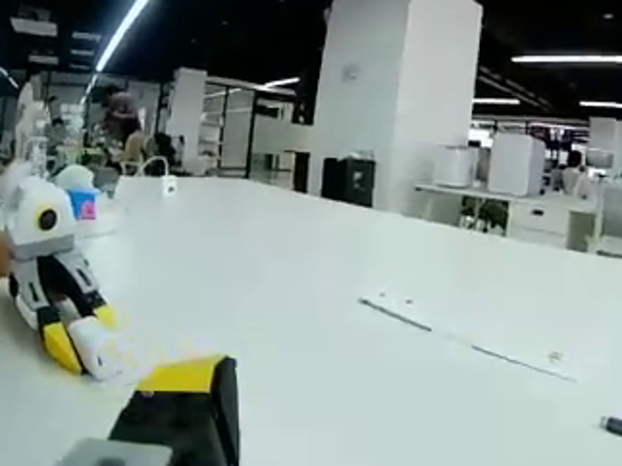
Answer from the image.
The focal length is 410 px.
Please identify which of the spot at (567, 310) and the spot at (183, 272) is nearest the camera.
A. the spot at (567, 310)
B. the spot at (183, 272)
A
Report the point-to-point distance between the spot at (567, 310) and the spot at (553, 207).
A. 1005 millimetres
B. 536 millimetres
C. 286 millimetres
D. 1883 millimetres
D
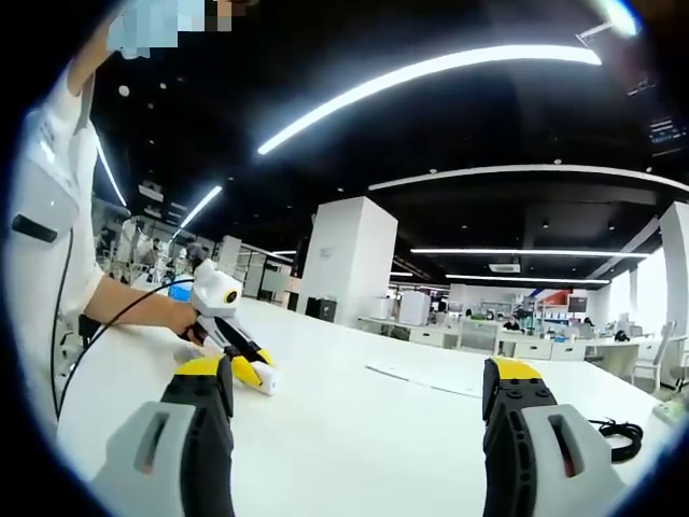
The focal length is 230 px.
Please identify which of the spot at (365, 443) and the spot at (171, 187) is nearest the camera.
A. the spot at (171, 187)
B. the spot at (365, 443)
B
Report the point-to-point distance between the spot at (398, 354) and the spot at (365, 443).
A. 321 millimetres
B. 570 millimetres
B
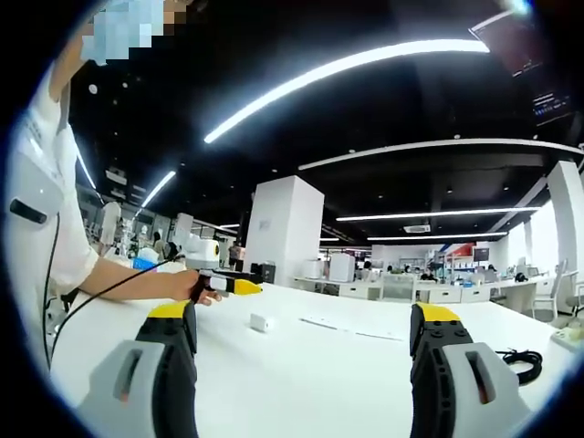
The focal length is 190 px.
Please identify which of the spot at (289, 192) and the spot at (416, 265) is nearest the camera.
A. the spot at (416, 265)
B. the spot at (289, 192)
B
Report the point-to-point distance between the spot at (284, 294) and the spot at (289, 192).
A. 2697 millimetres
B. 1485 millimetres
A
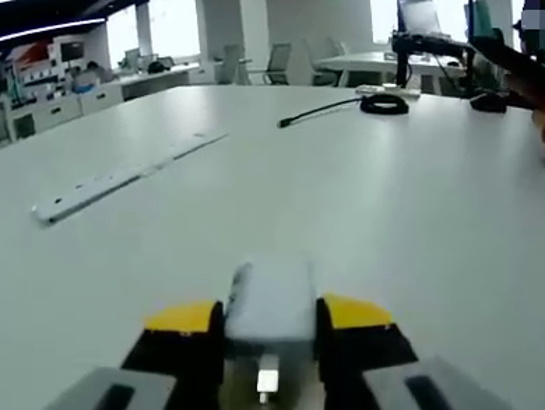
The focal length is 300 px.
Please identify which of the spot at (260, 55) and the spot at (30, 286) is nearest the camera.
A. the spot at (260, 55)
B. the spot at (30, 286)
B
Report the point-to-point distance between the spot at (275, 195) and the spot at (260, 55).
A. 2184 millimetres
B. 8714 millimetres
C. 4362 millimetres
C
